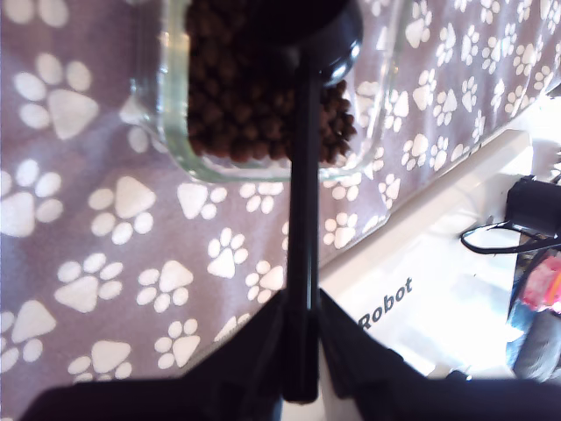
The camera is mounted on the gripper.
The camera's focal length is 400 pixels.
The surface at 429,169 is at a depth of 376 millimeters.
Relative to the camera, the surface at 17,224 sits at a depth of 162 millimeters.
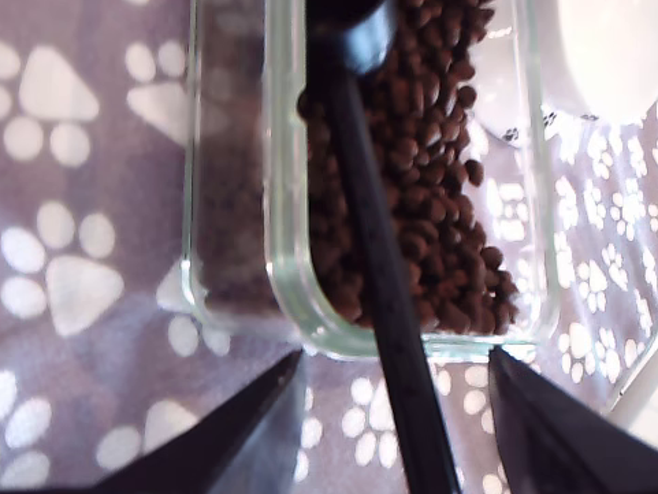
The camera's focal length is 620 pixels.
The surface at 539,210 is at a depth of 211 millimeters.
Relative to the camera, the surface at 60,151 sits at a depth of 165 millimeters.
